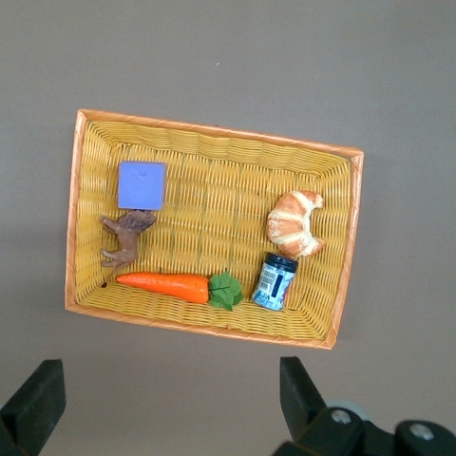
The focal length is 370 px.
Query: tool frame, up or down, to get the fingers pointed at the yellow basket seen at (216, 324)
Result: For pointing at the yellow basket seen at (216, 324), the required vertical shift in the tool frame is down.
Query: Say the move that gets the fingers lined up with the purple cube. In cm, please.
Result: You'd go 6.3 cm to the left and 8.2 cm up.
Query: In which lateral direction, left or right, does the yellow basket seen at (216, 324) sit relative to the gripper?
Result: I'm going with right.
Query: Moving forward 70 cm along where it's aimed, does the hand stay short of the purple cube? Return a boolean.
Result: False
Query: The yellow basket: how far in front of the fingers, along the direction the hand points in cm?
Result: It's 35.5 cm.
